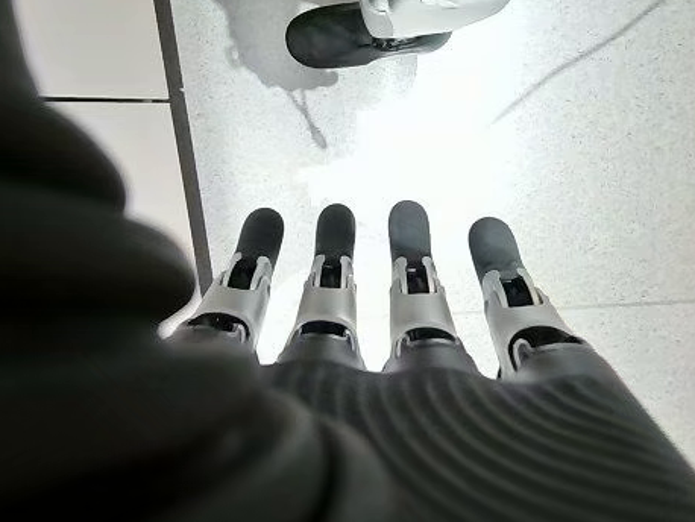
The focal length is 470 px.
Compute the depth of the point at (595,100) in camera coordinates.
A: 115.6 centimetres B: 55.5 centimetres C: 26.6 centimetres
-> B
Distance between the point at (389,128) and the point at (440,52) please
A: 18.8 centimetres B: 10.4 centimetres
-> B
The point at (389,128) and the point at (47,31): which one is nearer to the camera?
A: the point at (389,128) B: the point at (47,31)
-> B
